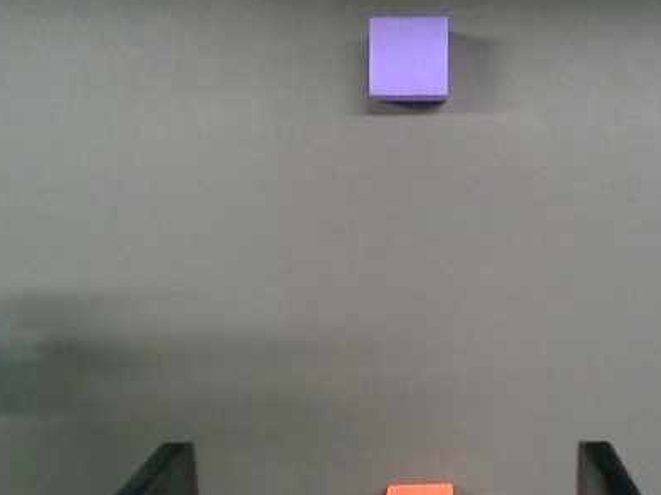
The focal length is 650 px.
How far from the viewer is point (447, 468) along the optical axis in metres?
0.60

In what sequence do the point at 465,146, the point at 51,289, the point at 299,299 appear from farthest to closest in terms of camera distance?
the point at 51,289 > the point at 299,299 > the point at 465,146

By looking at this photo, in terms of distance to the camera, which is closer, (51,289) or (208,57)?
(208,57)

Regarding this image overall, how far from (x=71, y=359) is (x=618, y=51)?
1.884 ft

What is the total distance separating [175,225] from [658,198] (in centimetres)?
43.4

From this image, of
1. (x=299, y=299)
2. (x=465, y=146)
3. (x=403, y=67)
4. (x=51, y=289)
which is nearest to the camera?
(x=403, y=67)

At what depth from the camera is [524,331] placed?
57.3 centimetres

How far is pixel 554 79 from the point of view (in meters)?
0.54

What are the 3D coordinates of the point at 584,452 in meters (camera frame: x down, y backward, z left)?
(0.045, -0.138, -0.056)

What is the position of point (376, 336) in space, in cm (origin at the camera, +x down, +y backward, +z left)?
(8.1, -59.7, -4.3)

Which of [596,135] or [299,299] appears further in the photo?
[299,299]

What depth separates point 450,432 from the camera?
597mm

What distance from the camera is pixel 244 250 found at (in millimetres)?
607

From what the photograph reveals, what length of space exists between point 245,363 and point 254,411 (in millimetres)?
48

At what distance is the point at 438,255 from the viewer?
577 mm

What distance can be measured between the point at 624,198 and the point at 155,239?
425 mm

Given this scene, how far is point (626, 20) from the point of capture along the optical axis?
0.52 metres

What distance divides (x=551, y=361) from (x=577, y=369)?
2.6 cm

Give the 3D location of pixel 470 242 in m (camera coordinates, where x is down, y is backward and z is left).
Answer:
(-0.004, -0.570, -0.125)

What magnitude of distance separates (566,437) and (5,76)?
607mm

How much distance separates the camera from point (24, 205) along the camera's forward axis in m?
0.64

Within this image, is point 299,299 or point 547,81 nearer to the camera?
point 547,81

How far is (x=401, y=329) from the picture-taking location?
59.2cm
